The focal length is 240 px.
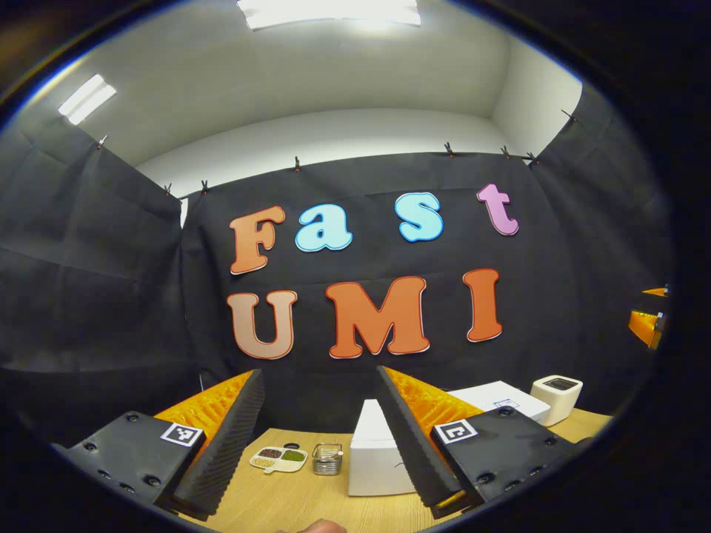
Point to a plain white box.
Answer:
(373, 451)

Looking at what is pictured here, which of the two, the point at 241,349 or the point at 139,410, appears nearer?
the point at 139,410

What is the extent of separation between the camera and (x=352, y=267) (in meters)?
0.874

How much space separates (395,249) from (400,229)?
0.097 meters

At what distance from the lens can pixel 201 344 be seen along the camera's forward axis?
82.5 centimetres

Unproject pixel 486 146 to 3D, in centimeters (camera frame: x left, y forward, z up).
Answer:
(-119.2, 156.4, 114.7)

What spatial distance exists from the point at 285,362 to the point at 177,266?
0.704 metres

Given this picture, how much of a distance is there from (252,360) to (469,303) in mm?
865

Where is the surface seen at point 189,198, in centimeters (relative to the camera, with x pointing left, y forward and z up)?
(94.5, 107.6, 46.3)

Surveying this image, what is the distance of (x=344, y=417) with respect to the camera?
75.1 cm

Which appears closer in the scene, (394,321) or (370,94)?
(394,321)

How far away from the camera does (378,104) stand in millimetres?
1802

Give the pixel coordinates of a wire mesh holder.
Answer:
(327, 458)

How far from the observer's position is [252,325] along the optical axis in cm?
83.5

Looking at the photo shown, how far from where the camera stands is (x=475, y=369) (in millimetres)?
707

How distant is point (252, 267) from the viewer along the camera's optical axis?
894 mm

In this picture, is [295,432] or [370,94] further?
[370,94]

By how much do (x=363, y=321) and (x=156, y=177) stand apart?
2628 millimetres

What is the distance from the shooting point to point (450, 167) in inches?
39.46

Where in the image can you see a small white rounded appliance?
[557,398]
